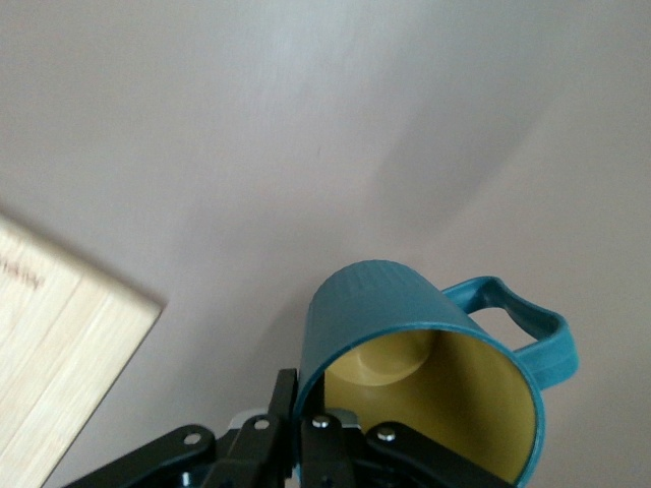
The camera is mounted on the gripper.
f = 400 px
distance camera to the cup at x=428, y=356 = 21.0 centimetres
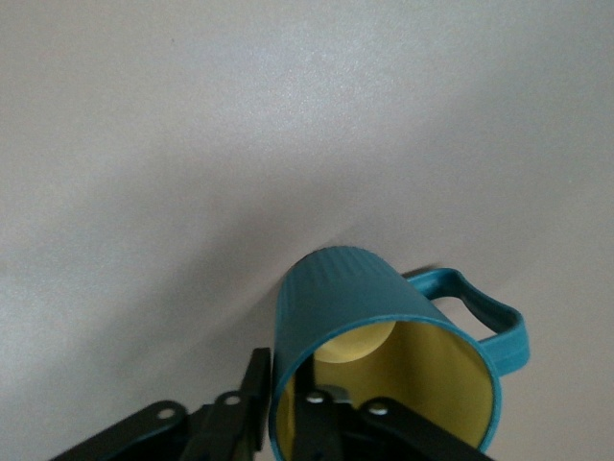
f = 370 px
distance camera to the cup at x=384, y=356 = 21.4 centimetres
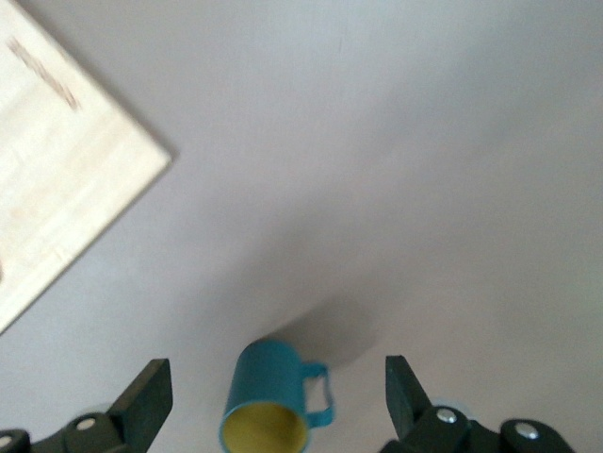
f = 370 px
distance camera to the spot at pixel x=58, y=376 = 38.8 centimetres
